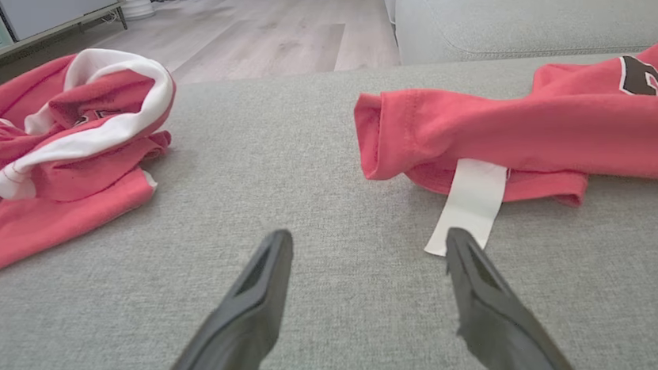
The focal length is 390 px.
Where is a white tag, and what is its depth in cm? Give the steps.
Pixel: (471, 205)
Endpoints: (446, 202), (494, 220)
Apparent size = √((494 - 446)² + (220 - 202)²) = 51 px
Real size ≈ 2.5 cm
Depth = focal length × real size / apparent size = 390 × 2.5 / 51 = 19.1 cm
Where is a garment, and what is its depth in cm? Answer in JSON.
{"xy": [17, 175], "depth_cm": 20.2}
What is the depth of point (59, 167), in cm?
21.5
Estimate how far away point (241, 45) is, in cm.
196.5
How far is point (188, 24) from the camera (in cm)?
249.7
